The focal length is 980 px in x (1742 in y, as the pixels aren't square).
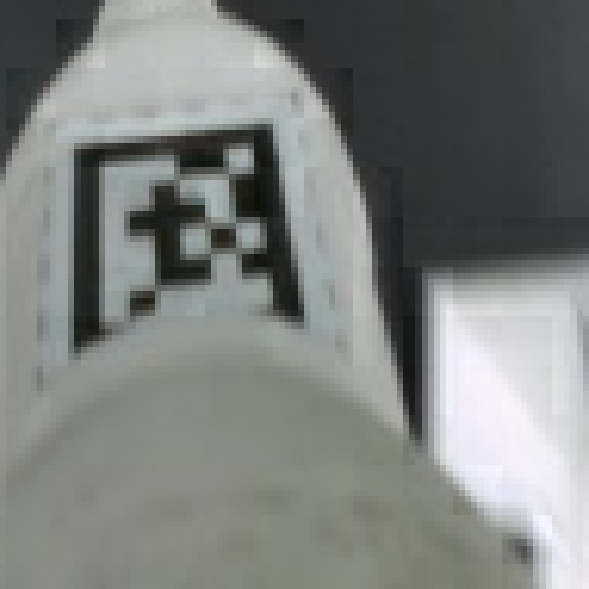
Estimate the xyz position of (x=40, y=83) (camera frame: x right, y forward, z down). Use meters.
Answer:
(-0.063, 0.240, -0.030)

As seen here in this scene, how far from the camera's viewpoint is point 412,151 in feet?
0.843

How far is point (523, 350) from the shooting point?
249mm

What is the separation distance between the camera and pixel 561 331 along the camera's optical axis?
25.0cm

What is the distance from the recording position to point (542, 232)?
10.41 inches

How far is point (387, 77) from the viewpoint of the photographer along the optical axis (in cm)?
25.4

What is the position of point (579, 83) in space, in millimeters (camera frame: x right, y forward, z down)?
(72, 263, -30)

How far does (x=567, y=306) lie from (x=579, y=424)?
0.056ft

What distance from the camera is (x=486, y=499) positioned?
0.821 ft

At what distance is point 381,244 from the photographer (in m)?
0.257

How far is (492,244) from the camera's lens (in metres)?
0.262

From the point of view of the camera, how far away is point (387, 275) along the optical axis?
0.847 feet

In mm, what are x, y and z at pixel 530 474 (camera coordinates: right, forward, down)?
(56, 246, 25)
